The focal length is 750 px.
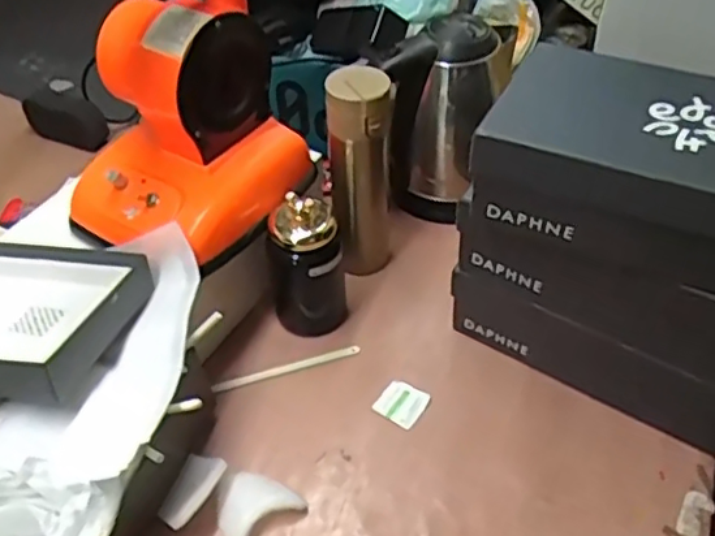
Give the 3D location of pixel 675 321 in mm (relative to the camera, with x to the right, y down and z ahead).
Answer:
(262, 44, 621)

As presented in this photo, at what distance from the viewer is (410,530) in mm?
651

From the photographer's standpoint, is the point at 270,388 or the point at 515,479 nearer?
the point at 515,479

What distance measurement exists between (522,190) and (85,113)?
683 mm

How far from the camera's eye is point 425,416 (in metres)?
0.739

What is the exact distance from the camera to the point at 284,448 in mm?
720

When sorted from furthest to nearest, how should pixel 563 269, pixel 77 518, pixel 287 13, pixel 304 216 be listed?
1. pixel 287 13
2. pixel 304 216
3. pixel 563 269
4. pixel 77 518

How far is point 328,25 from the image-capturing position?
3.112ft

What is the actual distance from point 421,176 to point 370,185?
104 mm

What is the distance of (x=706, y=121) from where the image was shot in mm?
585

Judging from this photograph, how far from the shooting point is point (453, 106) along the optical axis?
0.879 m

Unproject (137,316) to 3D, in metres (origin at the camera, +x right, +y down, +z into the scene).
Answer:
(-0.199, 0.044, 0.681)

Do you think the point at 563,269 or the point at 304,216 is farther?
the point at 304,216

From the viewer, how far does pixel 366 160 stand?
781mm

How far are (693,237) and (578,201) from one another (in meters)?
0.085

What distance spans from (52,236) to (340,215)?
30.4 cm

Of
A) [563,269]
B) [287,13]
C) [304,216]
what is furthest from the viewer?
[287,13]

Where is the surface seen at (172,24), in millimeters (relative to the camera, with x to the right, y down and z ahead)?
(-163, -215, 662)

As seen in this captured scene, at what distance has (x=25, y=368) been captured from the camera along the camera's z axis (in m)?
0.561

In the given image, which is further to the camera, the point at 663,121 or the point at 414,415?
the point at 414,415

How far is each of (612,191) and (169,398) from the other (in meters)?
0.381

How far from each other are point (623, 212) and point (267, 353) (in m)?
0.421

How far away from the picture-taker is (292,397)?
756 millimetres
